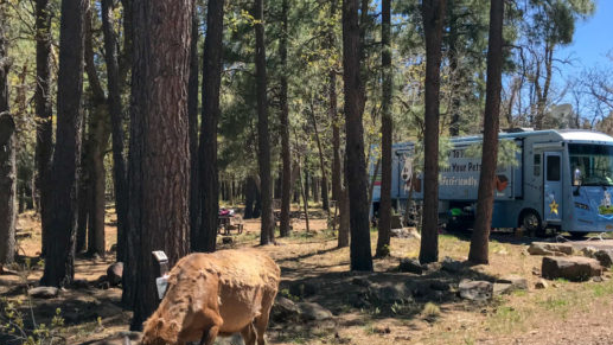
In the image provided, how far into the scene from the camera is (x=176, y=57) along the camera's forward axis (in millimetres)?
7429

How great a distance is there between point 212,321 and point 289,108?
691 inches

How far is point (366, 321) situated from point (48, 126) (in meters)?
12.1

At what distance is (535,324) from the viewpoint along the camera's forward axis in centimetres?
867

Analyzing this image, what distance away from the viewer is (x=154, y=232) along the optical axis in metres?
7.29

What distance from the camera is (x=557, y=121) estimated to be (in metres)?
38.7

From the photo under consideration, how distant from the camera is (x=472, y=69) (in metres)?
19.2

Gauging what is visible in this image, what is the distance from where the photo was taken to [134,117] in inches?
299

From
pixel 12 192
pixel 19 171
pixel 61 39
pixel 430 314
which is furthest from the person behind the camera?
pixel 19 171

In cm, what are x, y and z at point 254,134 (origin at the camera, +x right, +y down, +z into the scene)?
(-225, -163, 2563)

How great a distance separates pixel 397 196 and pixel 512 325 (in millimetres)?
20144

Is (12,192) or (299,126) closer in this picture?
(12,192)

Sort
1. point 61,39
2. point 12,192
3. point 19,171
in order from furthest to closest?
1. point 19,171
2. point 12,192
3. point 61,39

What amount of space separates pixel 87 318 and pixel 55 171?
12.0ft

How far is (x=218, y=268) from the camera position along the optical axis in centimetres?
622

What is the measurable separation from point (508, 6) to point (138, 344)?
46.1 ft

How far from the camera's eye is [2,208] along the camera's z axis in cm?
1509

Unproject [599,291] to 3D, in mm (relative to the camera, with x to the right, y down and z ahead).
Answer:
(5610, 2272, 11052)

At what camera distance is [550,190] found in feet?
68.3

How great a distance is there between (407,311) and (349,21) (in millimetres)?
6868

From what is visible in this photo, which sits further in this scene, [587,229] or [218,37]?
[587,229]

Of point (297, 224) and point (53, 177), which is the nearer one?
point (53, 177)

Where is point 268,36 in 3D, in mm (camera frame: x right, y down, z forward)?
(-1288, -4650, 20291)
